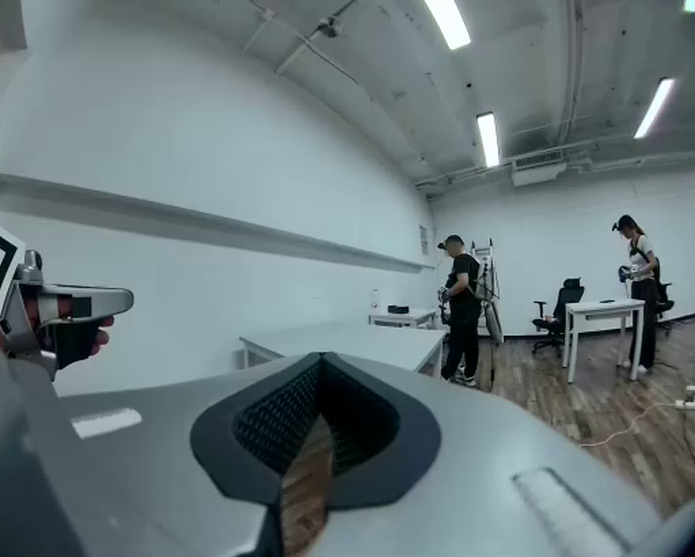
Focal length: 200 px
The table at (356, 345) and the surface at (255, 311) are 0.71 m apart.
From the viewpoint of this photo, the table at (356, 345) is 1.09 m away.
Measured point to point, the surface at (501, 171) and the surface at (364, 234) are 3.15 m apart.
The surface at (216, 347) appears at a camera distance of 1.09 m.
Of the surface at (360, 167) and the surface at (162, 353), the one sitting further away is the surface at (360, 167).
